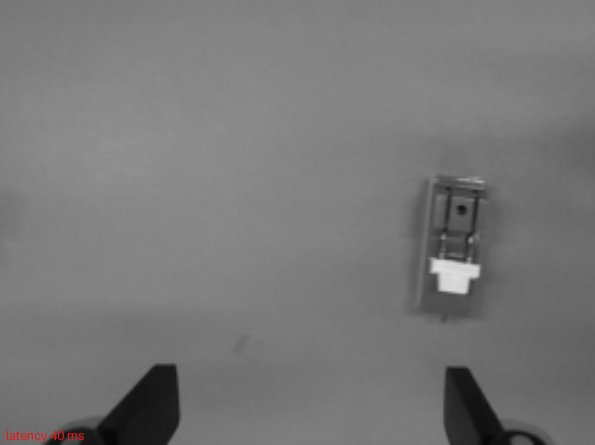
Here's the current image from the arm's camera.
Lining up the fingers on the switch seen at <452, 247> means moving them 105 millimetres right and 22 millimetres up.
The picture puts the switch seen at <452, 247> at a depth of 377 millimetres.
